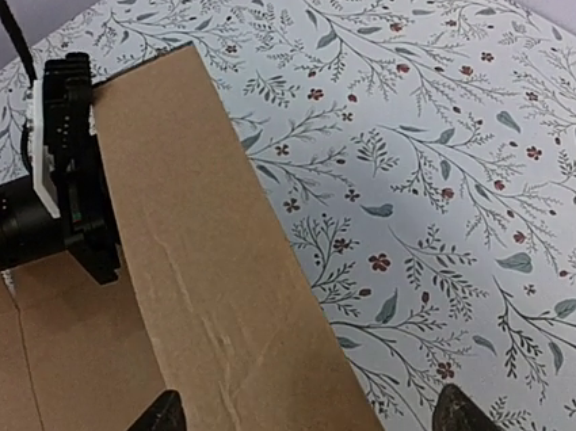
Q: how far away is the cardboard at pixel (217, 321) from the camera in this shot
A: 14.3 cm.
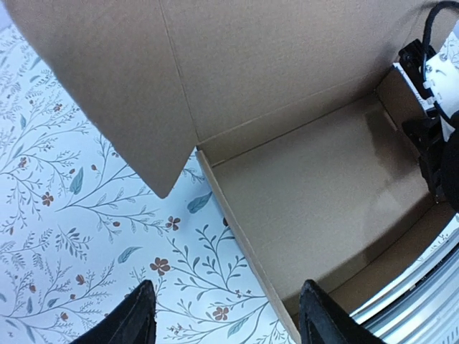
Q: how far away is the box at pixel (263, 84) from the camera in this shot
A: 15.2 cm.
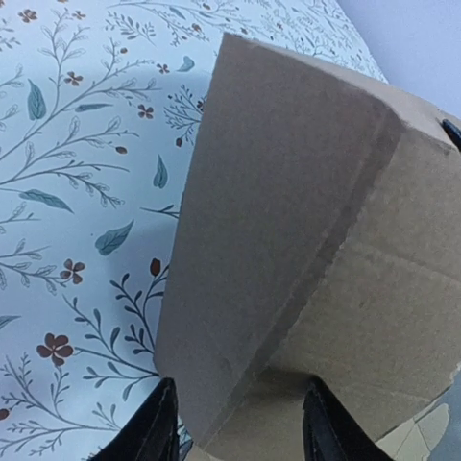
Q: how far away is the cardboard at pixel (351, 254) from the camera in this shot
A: 6.6 cm.
